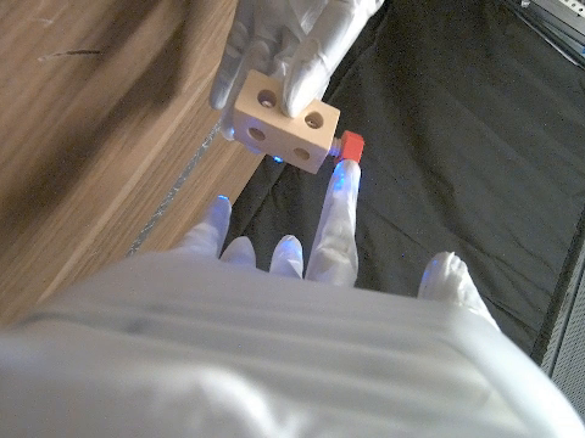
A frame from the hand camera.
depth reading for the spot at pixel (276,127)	0.16 m
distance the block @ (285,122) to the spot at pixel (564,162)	0.98 m
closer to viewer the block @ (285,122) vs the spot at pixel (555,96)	the block @ (285,122)
